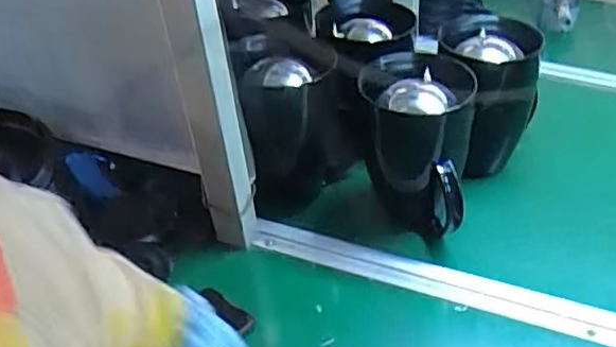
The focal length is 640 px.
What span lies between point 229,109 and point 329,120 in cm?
19.7

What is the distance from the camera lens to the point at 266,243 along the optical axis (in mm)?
781

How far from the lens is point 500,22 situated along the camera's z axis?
2.678ft

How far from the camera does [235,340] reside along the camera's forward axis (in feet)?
1.300

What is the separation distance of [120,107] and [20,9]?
141mm

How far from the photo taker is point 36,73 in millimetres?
828

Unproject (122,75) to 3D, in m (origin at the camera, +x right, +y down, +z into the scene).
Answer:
(-0.200, -0.106, 0.768)

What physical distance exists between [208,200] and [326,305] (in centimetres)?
18.7

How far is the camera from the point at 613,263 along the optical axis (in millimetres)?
843

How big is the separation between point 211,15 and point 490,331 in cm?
42.0

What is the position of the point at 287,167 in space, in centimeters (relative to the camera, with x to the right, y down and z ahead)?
(-2.2, -0.7, 83.7)

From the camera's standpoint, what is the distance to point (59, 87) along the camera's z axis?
32.55 inches

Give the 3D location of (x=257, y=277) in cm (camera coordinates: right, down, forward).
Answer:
(-5.5, 12.0, 74.3)

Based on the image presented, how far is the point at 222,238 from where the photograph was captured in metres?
0.788

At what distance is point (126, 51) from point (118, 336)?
1.552ft

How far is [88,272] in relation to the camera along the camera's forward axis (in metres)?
0.308

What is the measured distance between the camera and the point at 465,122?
2.189 ft

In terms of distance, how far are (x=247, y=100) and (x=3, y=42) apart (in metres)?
0.298
